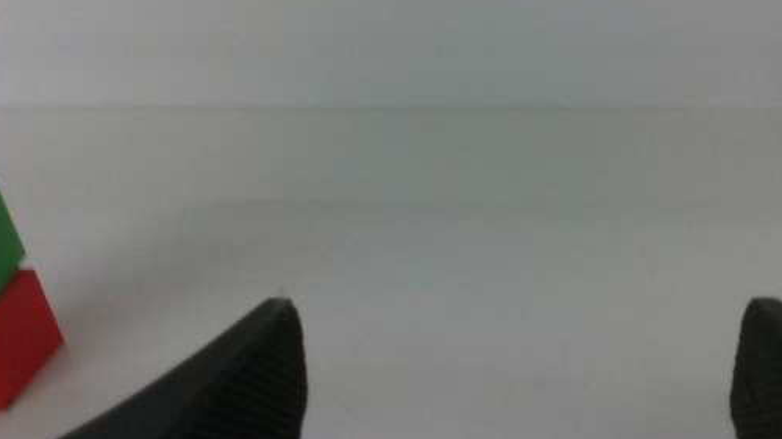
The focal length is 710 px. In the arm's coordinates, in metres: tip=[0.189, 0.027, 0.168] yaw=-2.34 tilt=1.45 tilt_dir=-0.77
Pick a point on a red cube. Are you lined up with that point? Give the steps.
Red cube: at (14, 336)
Going straight down, the gripper lands: below the picture
Offset right in the picture ≈ -0.238 m
Offset up in the picture ≈ 0.179 m
Picture right, in the arm's axes = (cos(yaw), sin(yaw)) = (cos(-2.34), sin(-2.34)) = (-0.696, -0.718)
Picture up, in the arm's axes = (-sin(yaw), cos(yaw)) = (0.718, -0.696)
Move = offset right × picture right + offset up × picture up = -0.238 × (-0.696, -0.718) + 0.179 × (0.718, -0.696) = (0.294, 0.046) m
Target = tip + move = (0.189, 0.027) + (0.294, 0.046) = (0.483, 0.073) m
Length of the move = √(0.294² + 0.046²) = 0.298 m
Lined up (within 0.02 m)? 0.298 ≥ 0.02, so no
